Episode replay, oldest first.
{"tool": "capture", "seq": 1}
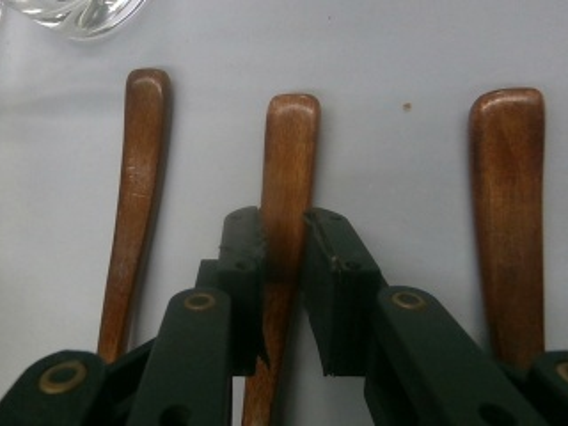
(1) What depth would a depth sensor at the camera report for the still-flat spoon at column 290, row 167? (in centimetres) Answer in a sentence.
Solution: The still-flat spoon at column 290, row 167 sits 11.4 centimeters from the camera.
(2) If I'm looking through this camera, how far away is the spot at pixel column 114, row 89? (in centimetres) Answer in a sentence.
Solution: The distance from the camera to the spot at pixel column 114, row 89 is 13.5 centimeters.
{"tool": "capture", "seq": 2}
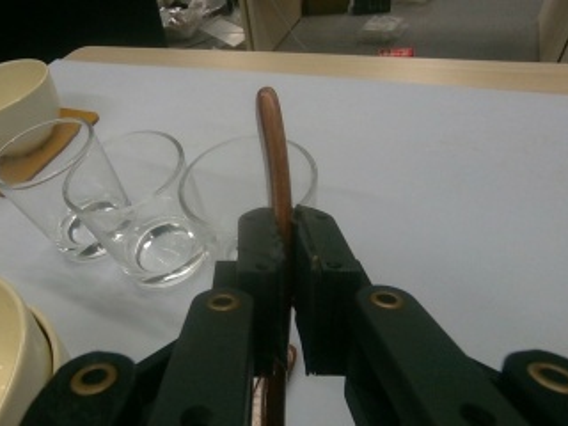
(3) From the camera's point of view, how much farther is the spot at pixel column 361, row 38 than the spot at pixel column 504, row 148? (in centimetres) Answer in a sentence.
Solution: The depth of the spot at pixel column 361, row 38 minus the depth of the spot at pixel column 504, row 148 comes out to 163.0 centimeters.
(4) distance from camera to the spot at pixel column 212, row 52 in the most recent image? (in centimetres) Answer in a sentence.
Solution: The depth of the spot at pixel column 212, row 52 in the most recent image is 55.2 centimeters.
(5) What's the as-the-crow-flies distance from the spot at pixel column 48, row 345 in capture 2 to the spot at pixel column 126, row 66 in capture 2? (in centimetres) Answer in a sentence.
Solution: The real-world distance between the spot at pixel column 48, row 345 in capture 2 and the spot at pixel column 126, row 66 in capture 2 is approximately 44.5 centimeters.
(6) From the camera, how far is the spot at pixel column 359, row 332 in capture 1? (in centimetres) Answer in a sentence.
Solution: The spot at pixel column 359, row 332 in capture 1 is at a depth of 7.4 centimeters.
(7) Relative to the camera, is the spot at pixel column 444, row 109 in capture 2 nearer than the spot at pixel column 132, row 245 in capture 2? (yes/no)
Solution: no
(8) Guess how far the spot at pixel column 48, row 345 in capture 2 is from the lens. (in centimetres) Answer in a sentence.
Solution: The distance between the lens and the spot at pixel column 48, row 345 in capture 2 is 16.9 centimeters.
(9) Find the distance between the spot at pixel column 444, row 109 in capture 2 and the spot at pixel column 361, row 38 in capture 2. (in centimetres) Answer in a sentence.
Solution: The straight-line distance between the spot at pixel column 444, row 109 in capture 2 and the spot at pixel column 361, row 38 in capture 2 is 178.2 centimeters.
